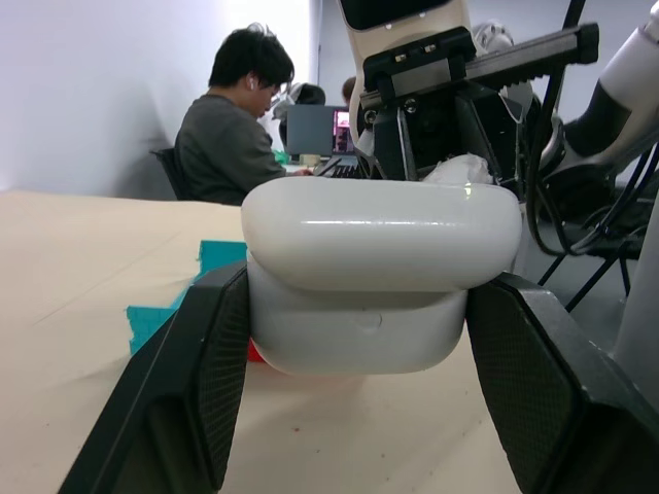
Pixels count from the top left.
Q1. What's the range from the camera to the open white case near 382,272?
A1. 77 mm.

Q2. What's the range from the camera to pixel 630,166?
A2. 323 mm.

Q3. What's the range from the camera to pixel 632,190?
A3. 312 mm.

Q4. What's the range from the camera to pixel 450,207?
A4. 78 mm.

